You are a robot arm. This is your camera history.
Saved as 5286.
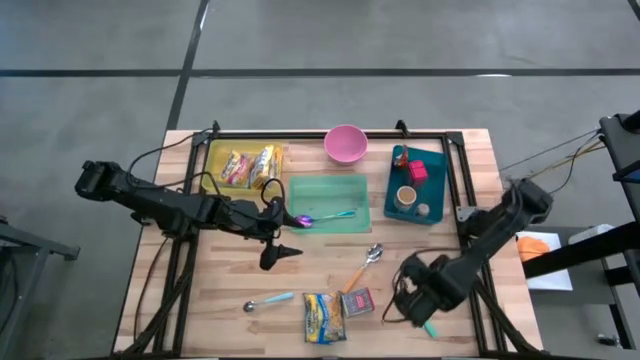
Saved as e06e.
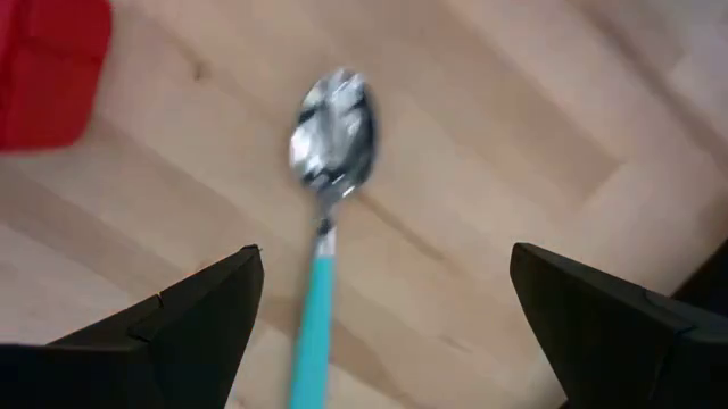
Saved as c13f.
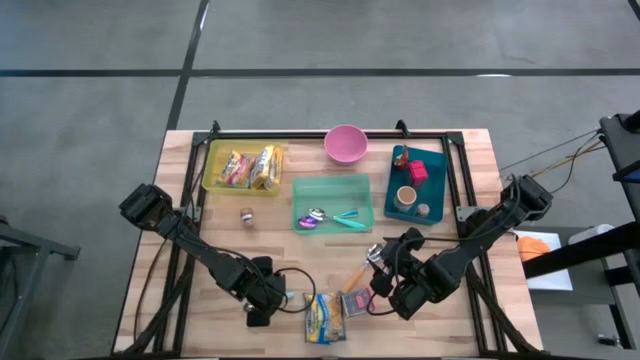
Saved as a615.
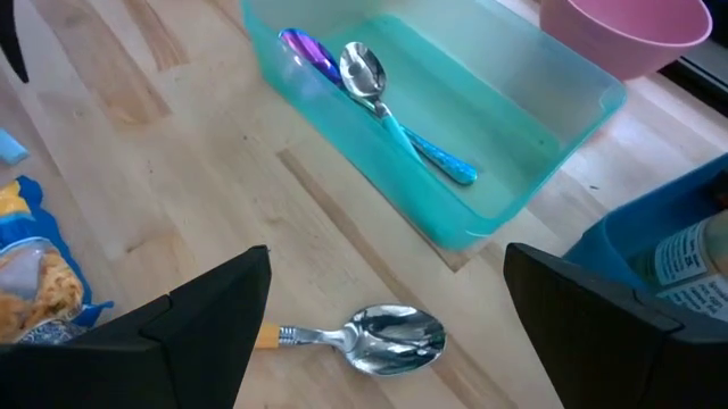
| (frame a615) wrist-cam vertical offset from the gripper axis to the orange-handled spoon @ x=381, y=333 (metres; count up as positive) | -0.091 |
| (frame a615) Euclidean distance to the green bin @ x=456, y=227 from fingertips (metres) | 0.129 |
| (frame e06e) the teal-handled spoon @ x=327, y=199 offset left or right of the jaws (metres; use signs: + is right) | -0.027 |
